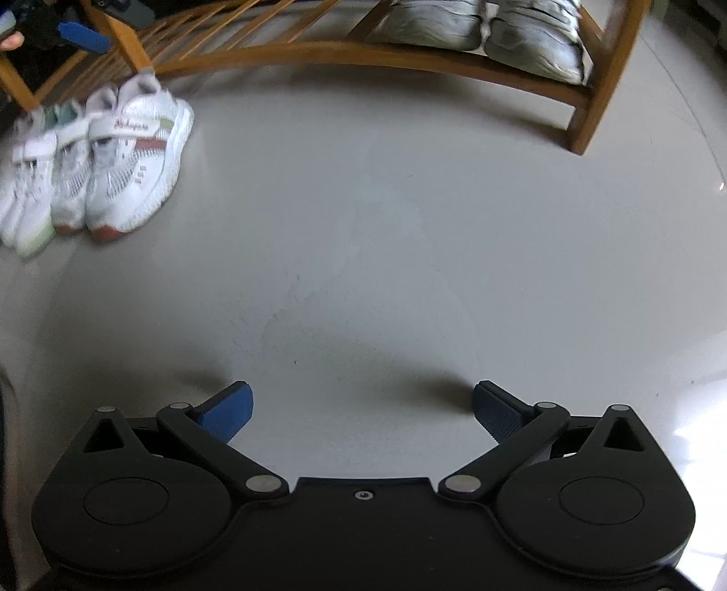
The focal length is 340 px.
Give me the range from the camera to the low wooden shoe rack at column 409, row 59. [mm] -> The range from the camera to the low wooden shoe rack at column 409, row 59 is 176 millimeters.
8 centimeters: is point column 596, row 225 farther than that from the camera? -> Yep.
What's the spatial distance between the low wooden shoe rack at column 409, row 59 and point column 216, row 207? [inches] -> A string stretched from the low wooden shoe rack at column 409, row 59 to point column 216, row 207 would measure 6.5 inches.
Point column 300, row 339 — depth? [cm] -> Relative to the camera, point column 300, row 339 sits at a depth of 17.6 centimeters.
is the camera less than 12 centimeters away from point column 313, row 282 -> Nope.
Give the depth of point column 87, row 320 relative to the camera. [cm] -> The range from the camera to point column 87, row 320 is 19.7 centimeters.
